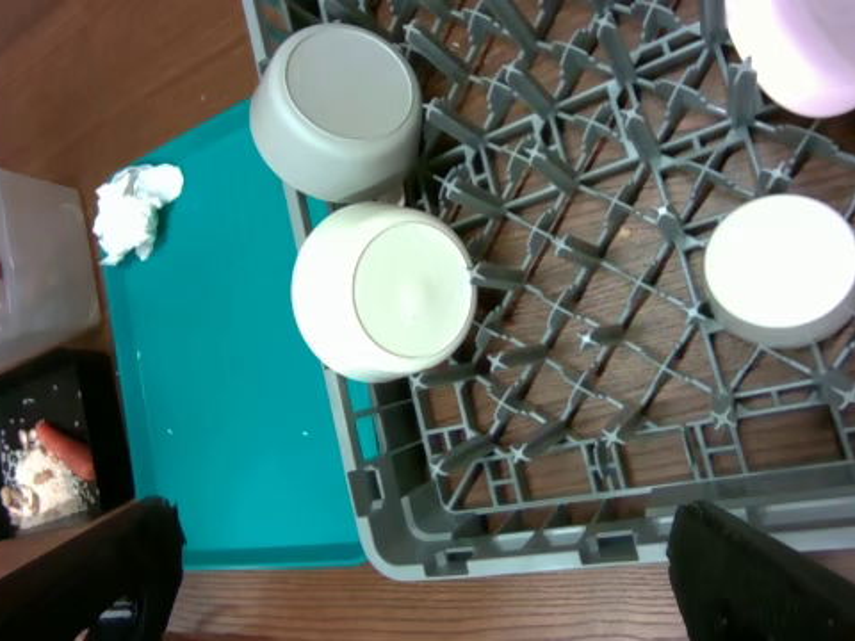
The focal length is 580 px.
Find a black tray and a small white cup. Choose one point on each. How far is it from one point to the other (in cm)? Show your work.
Black tray: at (59, 390), depth ≈ 67.3 cm
Small white cup: at (383, 292), depth ≈ 33.4 cm
Gap across the image ≈ 41.7 cm
Depth gap = 67.3 − 33.4 = 33.9 cm
Distance = √(gap across the image² + depth gap²) = √(41.7² + 33.9²) = 53.7 cm
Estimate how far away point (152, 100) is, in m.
0.603
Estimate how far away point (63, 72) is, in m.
0.678
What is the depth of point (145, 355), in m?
0.602
